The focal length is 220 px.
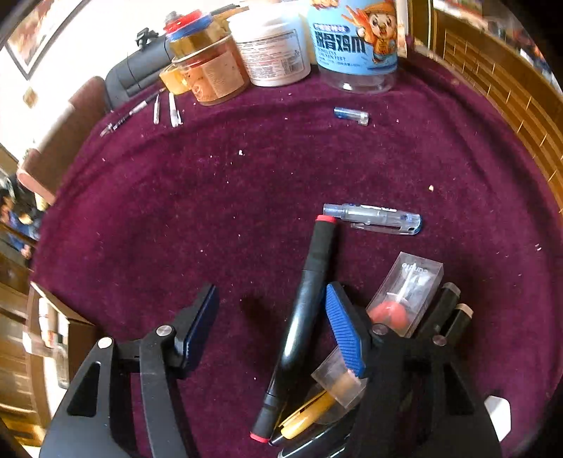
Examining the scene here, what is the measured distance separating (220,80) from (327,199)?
8.05 inches

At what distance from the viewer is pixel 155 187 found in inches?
8.07

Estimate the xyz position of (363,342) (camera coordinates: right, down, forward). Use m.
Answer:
(0.034, 0.040, 0.066)

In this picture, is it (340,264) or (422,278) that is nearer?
(422,278)

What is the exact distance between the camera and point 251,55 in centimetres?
19.1

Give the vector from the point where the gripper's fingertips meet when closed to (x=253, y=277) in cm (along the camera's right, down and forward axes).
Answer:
(-1.2, -0.7, 0.9)

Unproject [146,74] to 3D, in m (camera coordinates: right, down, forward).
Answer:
(-0.746, -0.950, 0.896)

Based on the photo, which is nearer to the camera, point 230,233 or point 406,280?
point 406,280

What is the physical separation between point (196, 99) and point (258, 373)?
34.6 centimetres

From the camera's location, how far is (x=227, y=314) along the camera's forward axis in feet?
0.434

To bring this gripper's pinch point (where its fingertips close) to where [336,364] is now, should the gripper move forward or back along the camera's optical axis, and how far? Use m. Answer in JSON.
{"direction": "back", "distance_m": 0.035}

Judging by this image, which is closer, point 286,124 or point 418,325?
point 418,325

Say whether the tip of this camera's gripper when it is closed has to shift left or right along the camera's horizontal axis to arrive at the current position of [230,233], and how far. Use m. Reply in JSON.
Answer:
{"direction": "left", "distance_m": 0.030}

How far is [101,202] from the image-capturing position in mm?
235

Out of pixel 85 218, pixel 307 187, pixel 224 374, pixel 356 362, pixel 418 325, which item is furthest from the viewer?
pixel 85 218

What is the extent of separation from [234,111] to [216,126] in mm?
28

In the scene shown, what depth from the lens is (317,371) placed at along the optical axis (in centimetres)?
9.6

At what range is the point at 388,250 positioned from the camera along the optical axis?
0.400 ft

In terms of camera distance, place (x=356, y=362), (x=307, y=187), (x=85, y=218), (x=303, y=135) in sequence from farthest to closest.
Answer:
(x=85, y=218) → (x=303, y=135) → (x=307, y=187) → (x=356, y=362)

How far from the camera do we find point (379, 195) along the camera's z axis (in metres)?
0.138

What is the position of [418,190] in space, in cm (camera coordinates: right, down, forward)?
(10.9, -3.0, 13.1)

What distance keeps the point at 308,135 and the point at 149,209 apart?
0.169m

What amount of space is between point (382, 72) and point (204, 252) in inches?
9.69

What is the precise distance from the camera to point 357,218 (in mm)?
132

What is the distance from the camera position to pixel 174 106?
277mm

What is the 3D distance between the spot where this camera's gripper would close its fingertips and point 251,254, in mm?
29

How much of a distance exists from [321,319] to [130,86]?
1575mm
